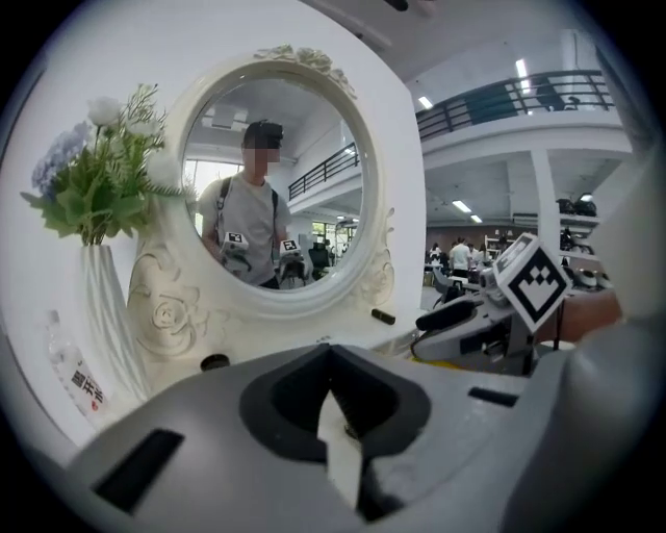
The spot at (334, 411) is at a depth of 229 millimetres.
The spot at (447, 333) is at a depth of 143 millimetres.
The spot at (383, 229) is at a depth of 446 millimetres.
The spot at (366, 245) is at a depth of 415 millimetres.
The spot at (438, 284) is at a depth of 1775 millimetres.
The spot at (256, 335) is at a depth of 282 millimetres.
